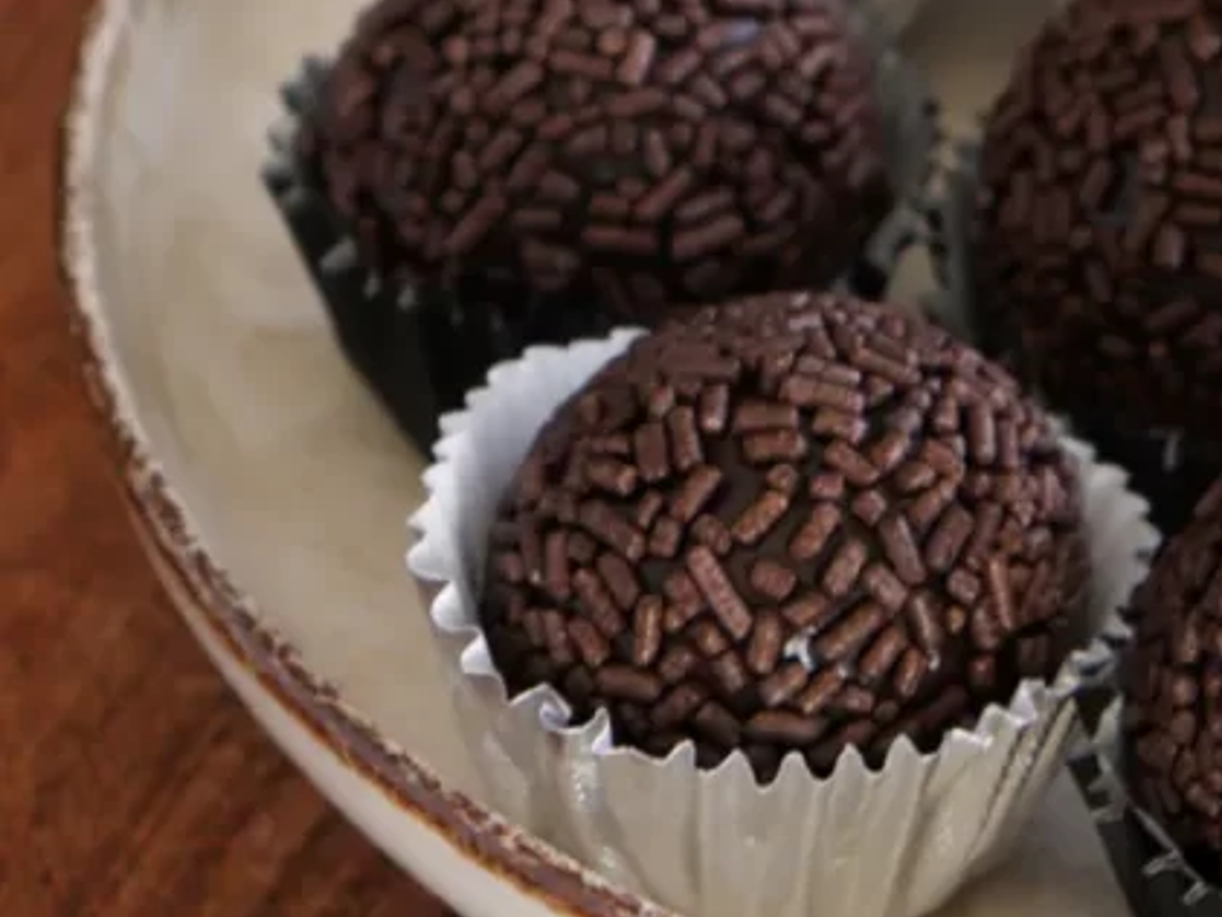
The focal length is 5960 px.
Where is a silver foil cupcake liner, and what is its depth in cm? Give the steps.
Pixel: (735, 811)
Opposite edges: (407, 567), (1014, 843)
Span in the image = √((1014 − 407)² + (843 − 567)²) = 667 px
Actual span ≈ 3.5 cm
Depth = focal length × actual span ÷ span in the image = 5960 × 3.5 ÷ 667 = 31.3 cm
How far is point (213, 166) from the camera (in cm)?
37.9
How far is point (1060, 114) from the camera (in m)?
0.339
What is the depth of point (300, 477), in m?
0.357
